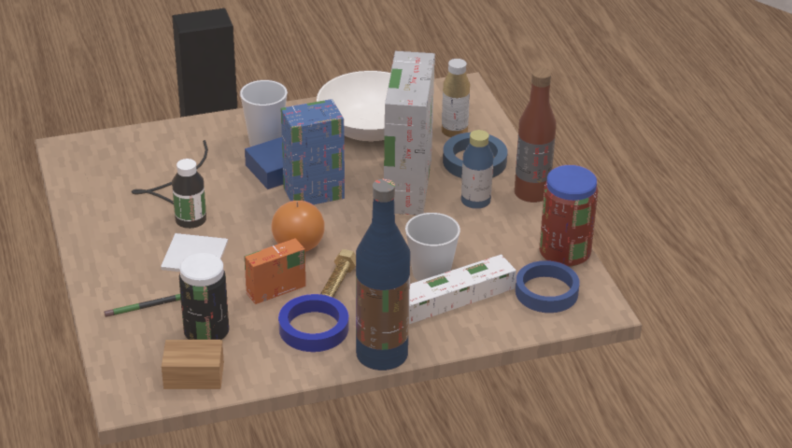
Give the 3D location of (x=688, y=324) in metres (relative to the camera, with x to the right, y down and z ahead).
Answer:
(0.692, 0.237, 3.764)

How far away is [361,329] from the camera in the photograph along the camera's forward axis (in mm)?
2260

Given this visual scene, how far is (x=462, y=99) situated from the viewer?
2.720 metres

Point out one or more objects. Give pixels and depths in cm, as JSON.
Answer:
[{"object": "box", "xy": [275, 271], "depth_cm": 238.5}]

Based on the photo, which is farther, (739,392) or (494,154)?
(739,392)

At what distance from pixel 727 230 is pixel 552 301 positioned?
1787mm

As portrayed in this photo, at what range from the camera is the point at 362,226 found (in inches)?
100.83

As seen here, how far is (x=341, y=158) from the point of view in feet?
8.424

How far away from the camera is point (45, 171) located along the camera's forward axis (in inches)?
105.15

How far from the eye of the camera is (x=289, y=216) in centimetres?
246.0

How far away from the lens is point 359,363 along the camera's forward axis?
90.60 inches

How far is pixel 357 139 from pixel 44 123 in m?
1.912

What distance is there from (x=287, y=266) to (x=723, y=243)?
1.899m

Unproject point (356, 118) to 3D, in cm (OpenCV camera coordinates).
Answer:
(-7.0, -18.7, 280.4)

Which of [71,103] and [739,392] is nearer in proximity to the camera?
[739,392]

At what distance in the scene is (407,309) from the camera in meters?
2.252

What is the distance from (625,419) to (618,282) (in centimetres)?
47.8

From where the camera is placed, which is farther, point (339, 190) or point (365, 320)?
point (339, 190)
